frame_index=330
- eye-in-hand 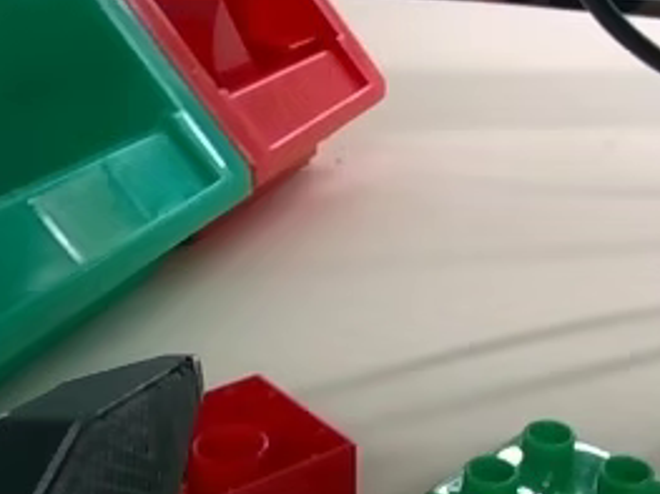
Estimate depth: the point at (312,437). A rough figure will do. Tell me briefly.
Around 179mm.
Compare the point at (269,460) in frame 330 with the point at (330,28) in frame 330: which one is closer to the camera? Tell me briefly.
The point at (269,460) in frame 330, it seems.
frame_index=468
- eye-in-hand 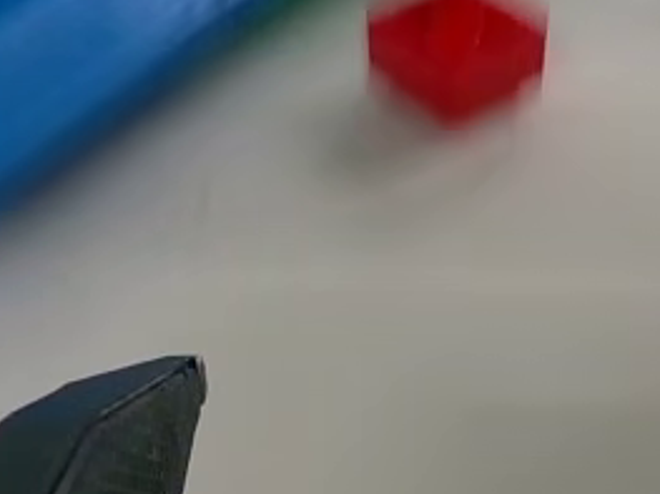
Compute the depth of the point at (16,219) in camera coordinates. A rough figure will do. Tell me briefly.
Looks like 235mm.
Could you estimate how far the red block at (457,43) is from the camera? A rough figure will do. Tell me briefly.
246mm, roughly.
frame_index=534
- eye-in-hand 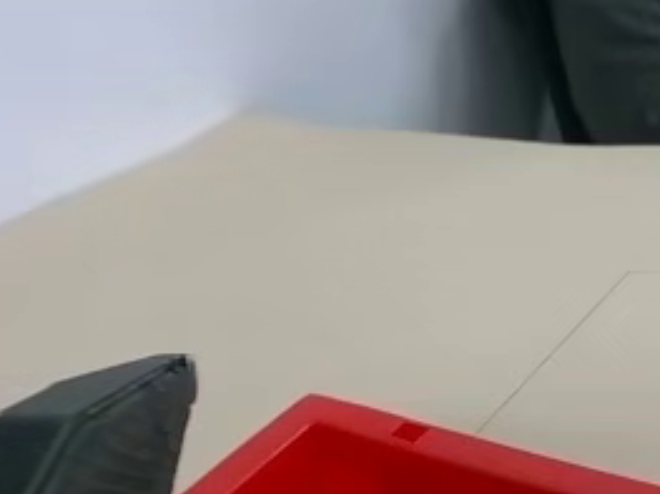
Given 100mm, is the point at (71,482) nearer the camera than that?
Yes
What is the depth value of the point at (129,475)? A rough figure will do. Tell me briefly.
Depth: 84mm.
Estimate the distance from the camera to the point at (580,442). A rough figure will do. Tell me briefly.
About 364mm from the camera.
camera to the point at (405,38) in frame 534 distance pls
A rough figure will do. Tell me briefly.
893mm, roughly.
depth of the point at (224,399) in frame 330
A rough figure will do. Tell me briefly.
Its depth is about 190mm.
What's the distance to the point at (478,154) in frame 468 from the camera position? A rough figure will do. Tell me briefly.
It's 236mm away.
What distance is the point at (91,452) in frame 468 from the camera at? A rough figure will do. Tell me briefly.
The camera is 75mm from the point at (91,452) in frame 468.
